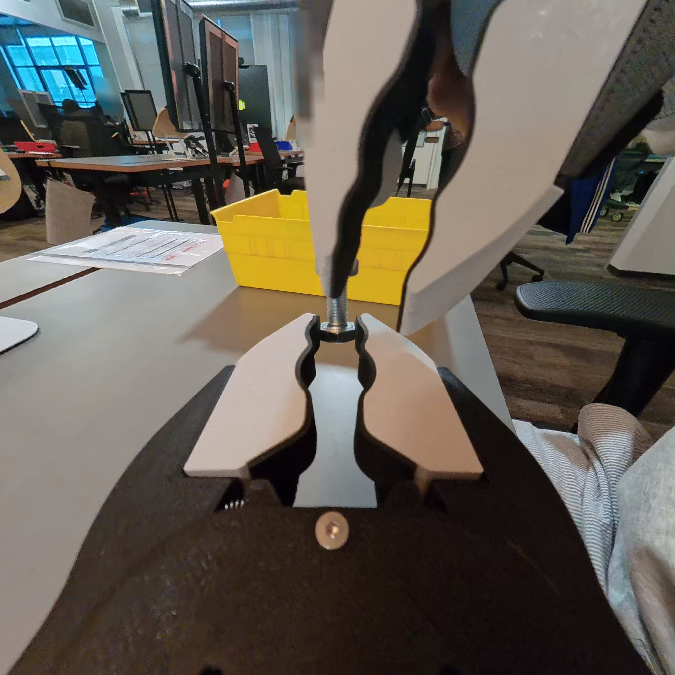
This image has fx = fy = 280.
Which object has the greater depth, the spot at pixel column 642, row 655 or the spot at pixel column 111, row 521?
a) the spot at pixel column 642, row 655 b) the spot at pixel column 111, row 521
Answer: a
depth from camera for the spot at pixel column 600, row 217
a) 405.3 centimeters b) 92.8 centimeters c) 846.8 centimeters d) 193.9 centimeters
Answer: a
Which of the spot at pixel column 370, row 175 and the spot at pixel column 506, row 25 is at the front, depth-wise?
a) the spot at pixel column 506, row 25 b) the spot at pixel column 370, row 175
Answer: a
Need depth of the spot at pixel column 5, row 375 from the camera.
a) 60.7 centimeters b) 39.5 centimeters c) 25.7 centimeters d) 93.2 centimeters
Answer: c
